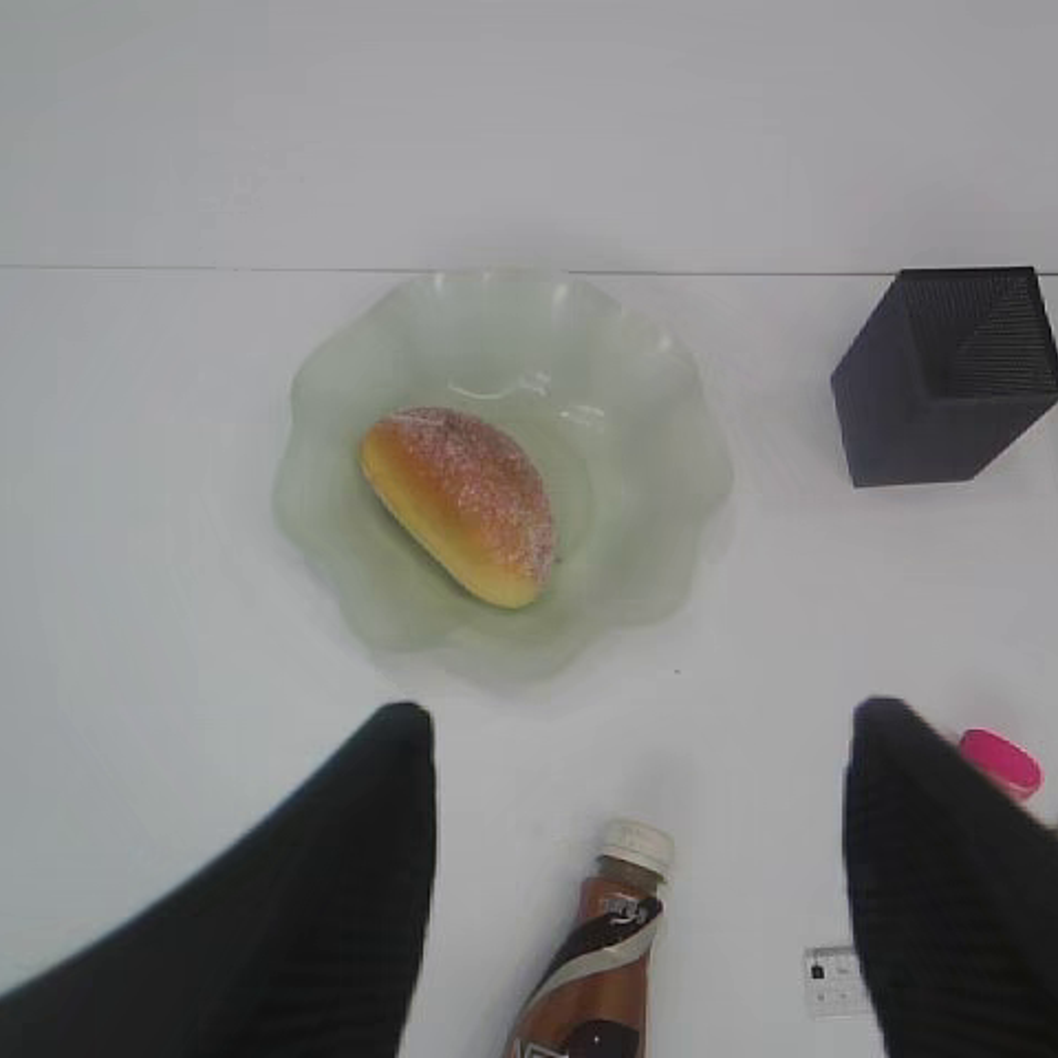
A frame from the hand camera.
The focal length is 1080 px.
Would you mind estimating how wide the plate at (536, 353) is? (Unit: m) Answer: 0.209
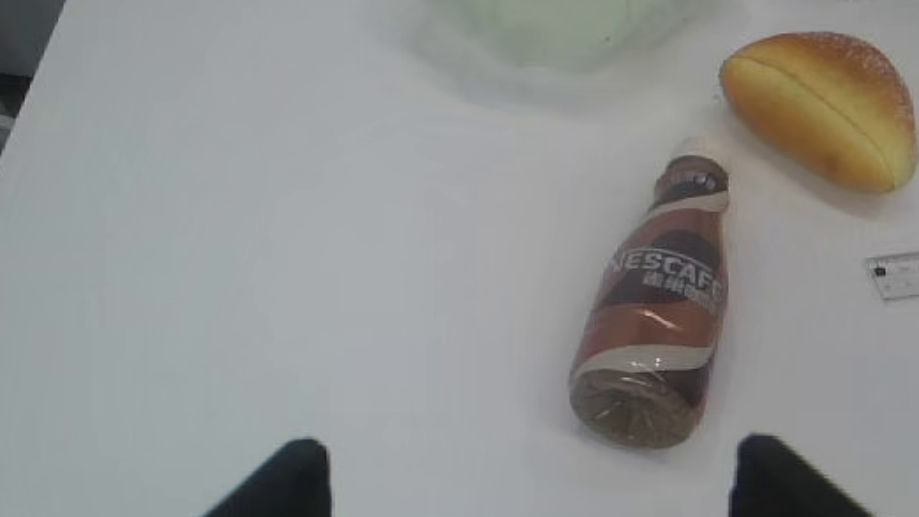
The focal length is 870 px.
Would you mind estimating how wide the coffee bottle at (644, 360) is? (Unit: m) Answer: 0.054
